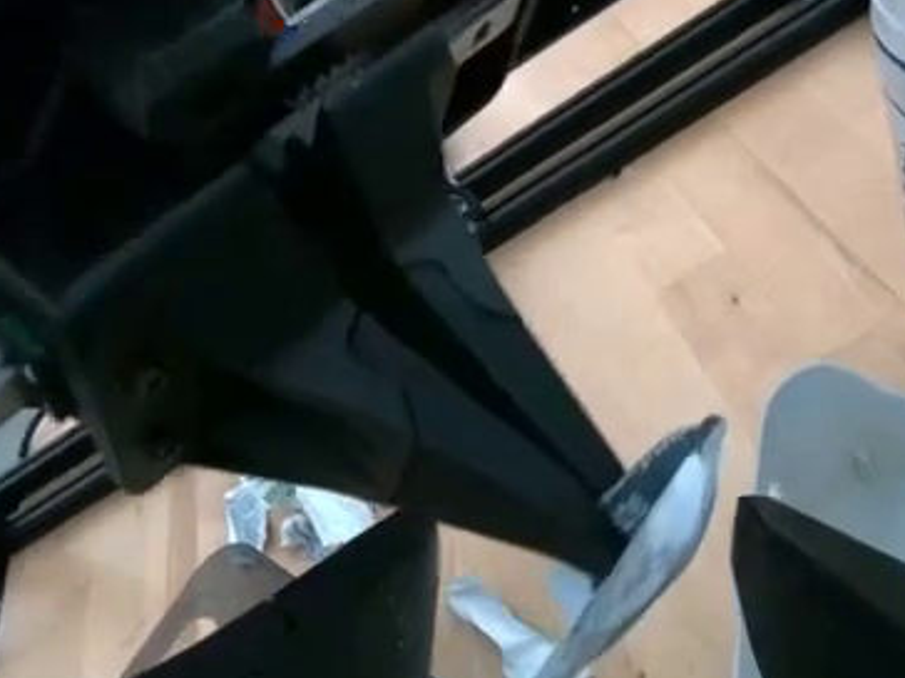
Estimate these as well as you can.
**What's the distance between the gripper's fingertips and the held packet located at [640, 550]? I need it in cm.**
0.8 cm

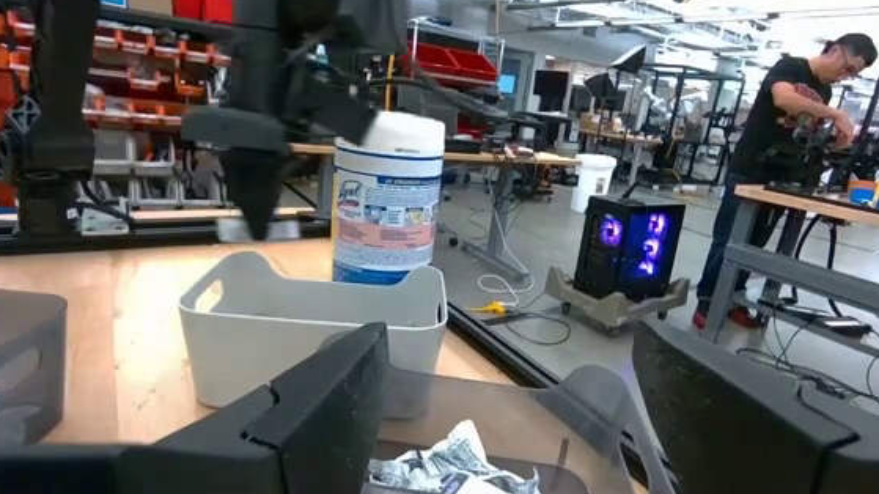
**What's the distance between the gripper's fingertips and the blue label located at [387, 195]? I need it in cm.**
40.0 cm

